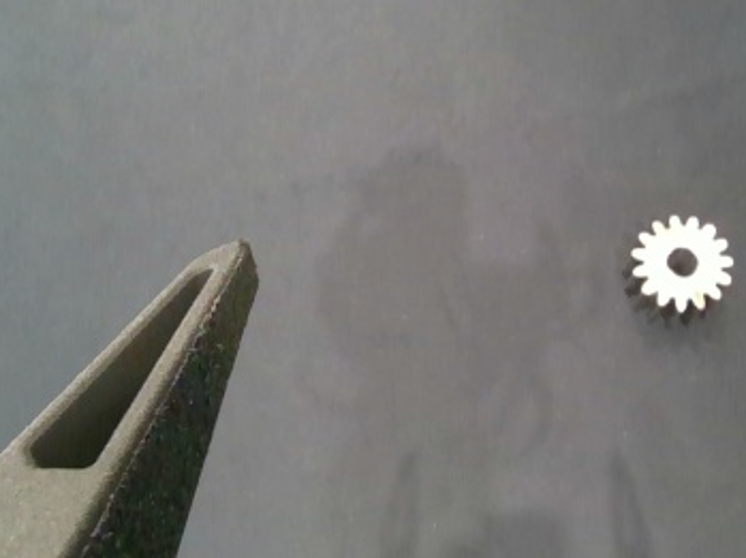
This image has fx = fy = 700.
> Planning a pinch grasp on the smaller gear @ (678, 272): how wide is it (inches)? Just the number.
2.0
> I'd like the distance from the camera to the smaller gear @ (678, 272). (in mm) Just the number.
363
